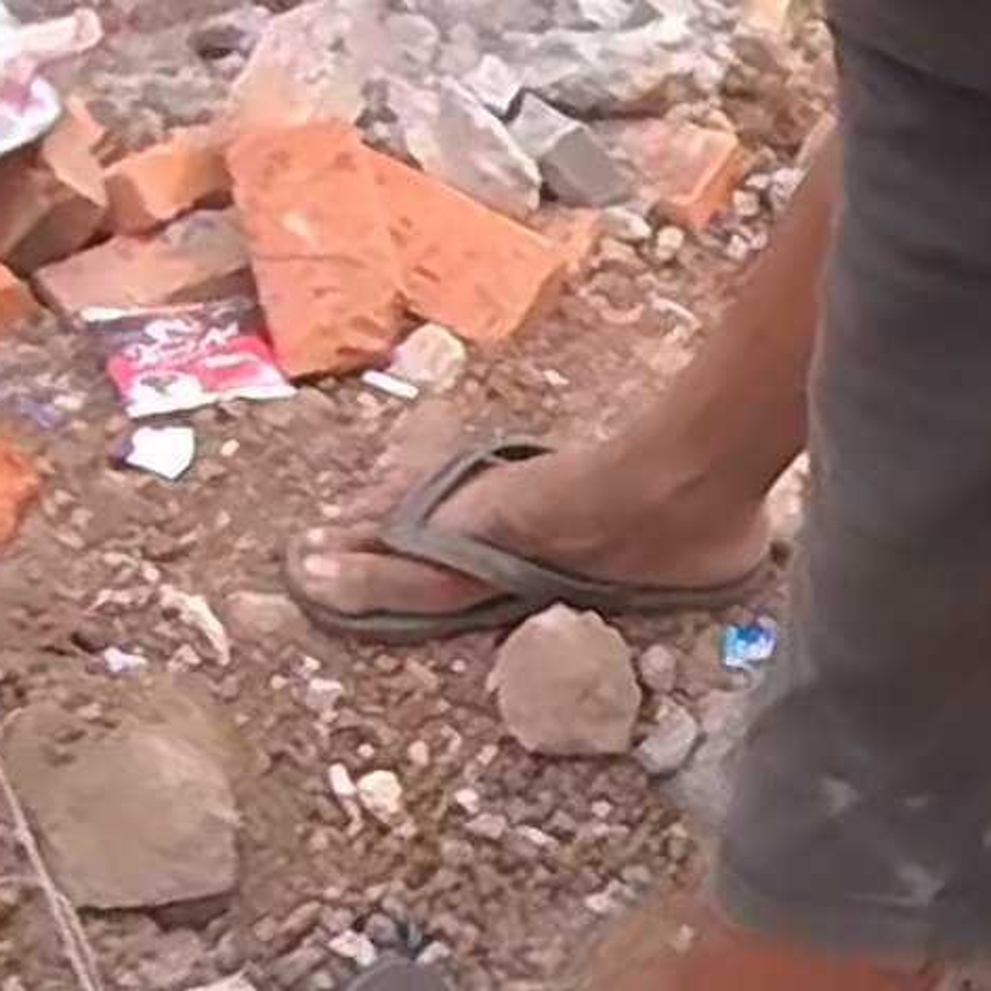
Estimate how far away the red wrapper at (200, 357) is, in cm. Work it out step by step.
Edge pixels: (81, 315), (294, 392)
Real size ≈ 12.9 cm
Size in the image = √((294 − 81)² + (392 − 315)²) = 226 px
Focal length ≈ 1670 px
Distance from the camera = focal length × real size ÷ size in the image = 1670 × 12.9 ÷ 226 = 95.3 cm
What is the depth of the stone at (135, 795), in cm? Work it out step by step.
Edge pixels: (0, 747), (235, 747)
Real size ≈ 10.5 cm
Size in the image = 235 − 0 = 235 px
Distance from the camera = focal length × real size ÷ size in the image = 1670 × 10.5 ÷ 235 = 74.6 cm
